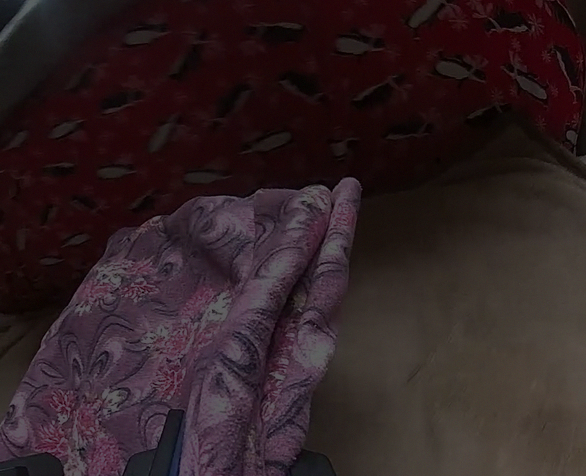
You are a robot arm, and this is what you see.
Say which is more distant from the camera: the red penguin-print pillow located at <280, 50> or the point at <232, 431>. the red penguin-print pillow located at <280, 50>
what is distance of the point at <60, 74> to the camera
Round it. 0.33 metres
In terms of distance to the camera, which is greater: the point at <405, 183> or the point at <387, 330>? the point at <405, 183>
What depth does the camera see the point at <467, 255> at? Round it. 0.25 metres
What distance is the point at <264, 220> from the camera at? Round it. 0.16 metres
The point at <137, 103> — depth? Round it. 0.36 metres
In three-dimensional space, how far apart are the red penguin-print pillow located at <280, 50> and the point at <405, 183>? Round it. 0.17 metres
